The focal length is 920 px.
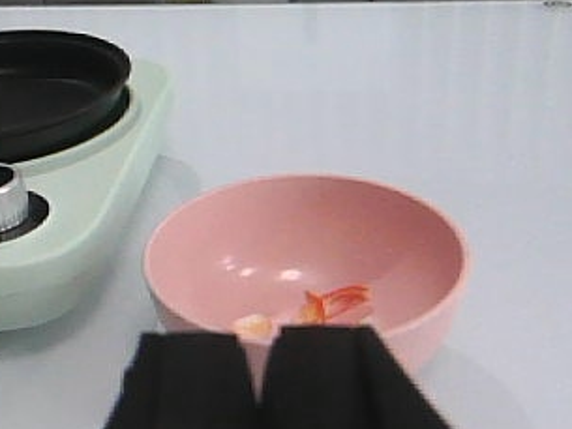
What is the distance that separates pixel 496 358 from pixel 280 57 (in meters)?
0.409

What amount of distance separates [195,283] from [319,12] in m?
0.524

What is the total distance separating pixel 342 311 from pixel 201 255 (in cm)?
6.7

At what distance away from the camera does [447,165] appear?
58.0 centimetres

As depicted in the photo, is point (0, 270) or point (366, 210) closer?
point (0, 270)

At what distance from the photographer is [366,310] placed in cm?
41.9

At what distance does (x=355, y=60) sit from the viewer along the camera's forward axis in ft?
2.452

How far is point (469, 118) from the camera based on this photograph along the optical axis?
64.2cm

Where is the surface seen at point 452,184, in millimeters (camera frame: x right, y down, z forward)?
(99, -18, 557)

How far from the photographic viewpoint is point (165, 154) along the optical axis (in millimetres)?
599

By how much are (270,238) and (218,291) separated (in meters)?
0.038

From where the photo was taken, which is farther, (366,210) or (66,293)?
(366,210)

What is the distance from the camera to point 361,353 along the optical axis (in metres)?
0.111

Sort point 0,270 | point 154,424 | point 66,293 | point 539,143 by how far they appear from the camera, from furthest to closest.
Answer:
point 539,143
point 66,293
point 0,270
point 154,424

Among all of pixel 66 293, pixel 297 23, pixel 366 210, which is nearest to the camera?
pixel 66 293

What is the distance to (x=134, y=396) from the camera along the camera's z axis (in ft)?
0.336

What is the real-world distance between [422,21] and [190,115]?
280mm

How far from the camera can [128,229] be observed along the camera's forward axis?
51.1 cm

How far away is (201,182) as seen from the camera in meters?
0.563

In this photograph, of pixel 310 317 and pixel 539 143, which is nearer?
pixel 310 317

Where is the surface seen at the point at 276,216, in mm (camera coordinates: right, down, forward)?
(-4, 1, 433)

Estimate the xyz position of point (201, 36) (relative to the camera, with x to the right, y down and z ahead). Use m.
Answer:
(-0.075, -0.158, 0.809)

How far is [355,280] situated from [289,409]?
1.083 ft
